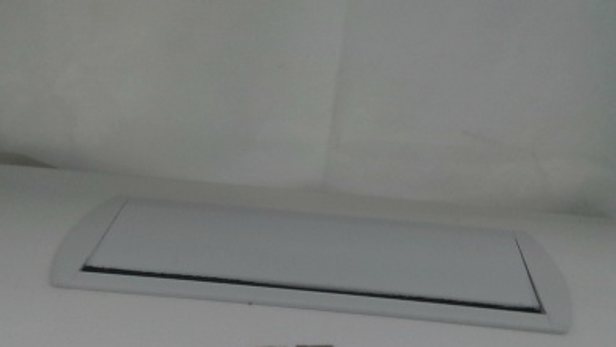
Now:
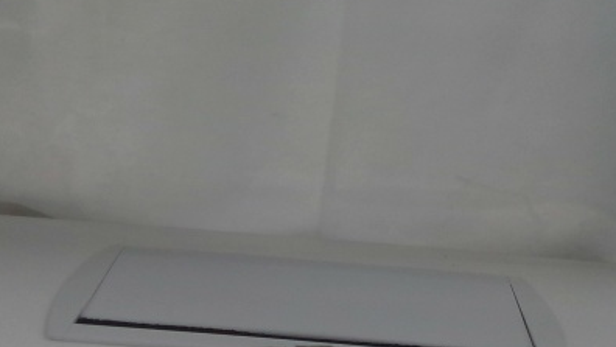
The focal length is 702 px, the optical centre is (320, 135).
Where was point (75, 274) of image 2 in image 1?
[80, 224]
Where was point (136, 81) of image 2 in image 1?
[139, 30]
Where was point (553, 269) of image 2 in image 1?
[558, 225]
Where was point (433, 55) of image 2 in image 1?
[443, 6]
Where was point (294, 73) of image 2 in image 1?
[301, 24]
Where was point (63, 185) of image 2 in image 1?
[66, 136]
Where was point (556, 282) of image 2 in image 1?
[561, 237]
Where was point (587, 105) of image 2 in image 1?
[598, 59]
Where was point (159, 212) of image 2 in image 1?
[163, 164]
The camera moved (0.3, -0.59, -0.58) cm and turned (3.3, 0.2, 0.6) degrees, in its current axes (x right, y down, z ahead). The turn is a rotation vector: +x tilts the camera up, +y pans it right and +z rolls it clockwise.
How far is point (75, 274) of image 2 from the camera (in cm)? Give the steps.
Match in image 1: (80, 224)
Lens distortion: small
Corrected for the turn = (80, 224) rotated by (-3.3, -0.2, -0.6) degrees = (76, 268)
Disparity in y = 268 - 274 = -6 px, too small to triangulate
Depth by eye ≈ 50.8 cm
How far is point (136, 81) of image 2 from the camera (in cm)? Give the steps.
Match in image 1: (139, 30)
Lens distortion: small
Corrected for the turn = (139, 30) rotated by (-3.3, -0.2, -0.6) degrees = (137, 73)
Disparity in y = 73 - 81 = -8 px, too small to triangulate
Depth by eye ≈ 54.4 cm
